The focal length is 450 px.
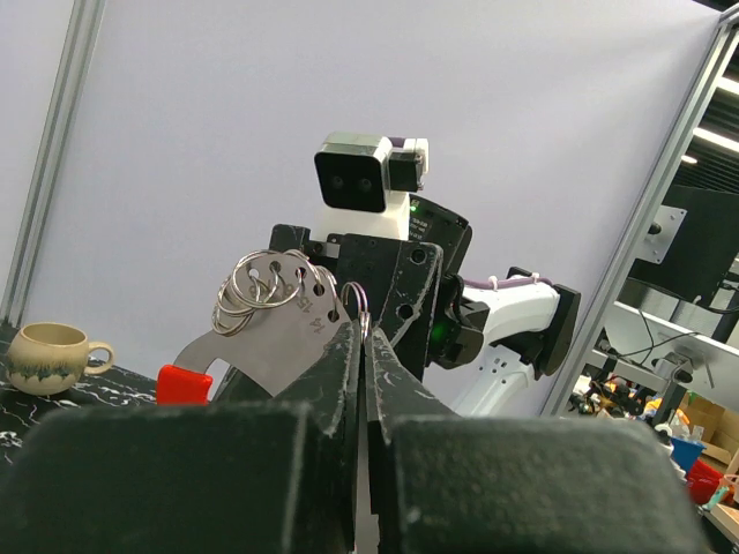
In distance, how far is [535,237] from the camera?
80.0cm

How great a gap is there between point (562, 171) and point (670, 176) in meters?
0.185

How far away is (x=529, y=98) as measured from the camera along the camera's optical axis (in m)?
0.767

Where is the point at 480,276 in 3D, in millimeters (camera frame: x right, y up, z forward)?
(199, 9, 816)

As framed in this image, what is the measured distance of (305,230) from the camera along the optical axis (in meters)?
0.264

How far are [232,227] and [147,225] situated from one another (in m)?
0.162

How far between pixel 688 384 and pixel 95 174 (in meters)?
1.237

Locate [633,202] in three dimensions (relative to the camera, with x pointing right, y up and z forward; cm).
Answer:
(46.0, 13.8, 78.4)

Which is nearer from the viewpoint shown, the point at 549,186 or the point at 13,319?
the point at 549,186

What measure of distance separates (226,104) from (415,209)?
1.977 ft

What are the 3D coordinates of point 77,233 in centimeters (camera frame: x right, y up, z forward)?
(-55.2, 8.9, 83.9)

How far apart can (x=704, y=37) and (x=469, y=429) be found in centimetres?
98.6

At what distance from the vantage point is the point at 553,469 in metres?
0.035

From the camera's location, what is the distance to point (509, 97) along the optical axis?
0.768 meters

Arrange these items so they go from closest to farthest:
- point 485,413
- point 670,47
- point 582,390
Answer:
point 485,413 → point 670,47 → point 582,390

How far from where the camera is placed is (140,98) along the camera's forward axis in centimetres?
79.9

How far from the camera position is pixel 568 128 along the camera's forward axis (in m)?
0.771

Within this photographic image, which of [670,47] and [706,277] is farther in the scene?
[706,277]

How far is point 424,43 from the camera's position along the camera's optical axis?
2.504 ft

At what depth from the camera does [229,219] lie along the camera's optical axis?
0.821 m

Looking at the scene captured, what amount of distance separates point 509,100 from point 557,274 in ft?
1.032

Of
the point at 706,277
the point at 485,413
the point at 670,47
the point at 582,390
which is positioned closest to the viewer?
the point at 485,413

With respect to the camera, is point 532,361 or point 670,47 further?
point 670,47
